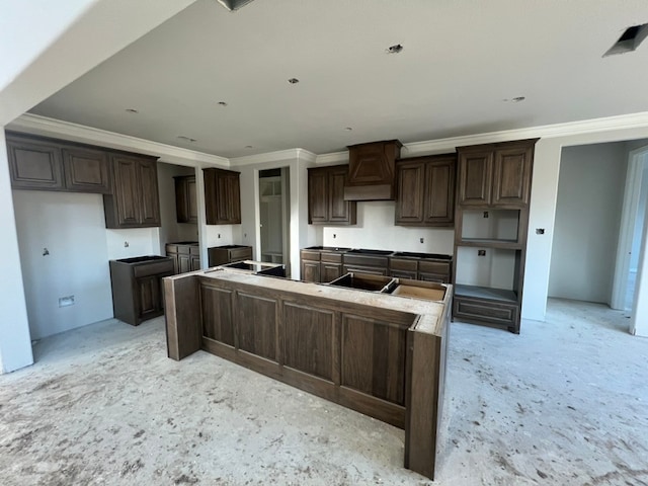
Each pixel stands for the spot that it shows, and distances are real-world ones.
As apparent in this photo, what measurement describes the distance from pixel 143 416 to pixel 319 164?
4.70 metres

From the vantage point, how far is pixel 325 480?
1.62 meters

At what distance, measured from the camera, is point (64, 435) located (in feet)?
6.40

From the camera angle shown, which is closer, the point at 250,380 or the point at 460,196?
the point at 250,380

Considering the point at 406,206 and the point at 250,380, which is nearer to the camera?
the point at 250,380

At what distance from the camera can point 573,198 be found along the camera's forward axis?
15.6 feet

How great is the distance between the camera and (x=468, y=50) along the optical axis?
1948 millimetres

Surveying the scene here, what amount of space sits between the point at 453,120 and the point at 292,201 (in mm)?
2936

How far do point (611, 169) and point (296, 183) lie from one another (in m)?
5.27

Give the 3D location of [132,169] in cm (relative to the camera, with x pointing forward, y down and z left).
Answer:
(395, -106, 278)

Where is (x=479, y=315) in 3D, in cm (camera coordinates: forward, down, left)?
(389, 103, -221)

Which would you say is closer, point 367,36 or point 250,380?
point 367,36

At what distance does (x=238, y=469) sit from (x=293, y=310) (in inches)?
44.2

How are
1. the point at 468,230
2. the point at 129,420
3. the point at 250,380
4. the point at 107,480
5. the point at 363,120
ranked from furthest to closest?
the point at 468,230 → the point at 363,120 → the point at 250,380 → the point at 129,420 → the point at 107,480

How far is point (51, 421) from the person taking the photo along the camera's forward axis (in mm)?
2082

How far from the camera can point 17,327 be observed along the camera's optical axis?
2729 mm

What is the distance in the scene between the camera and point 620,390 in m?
2.47

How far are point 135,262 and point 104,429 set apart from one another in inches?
99.1

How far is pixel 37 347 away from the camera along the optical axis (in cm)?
320

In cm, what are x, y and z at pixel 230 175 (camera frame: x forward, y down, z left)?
(560, -138, 192)

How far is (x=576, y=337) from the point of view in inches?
137

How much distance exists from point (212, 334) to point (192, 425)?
1118 millimetres

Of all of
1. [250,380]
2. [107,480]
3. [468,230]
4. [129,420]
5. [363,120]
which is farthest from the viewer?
[468,230]
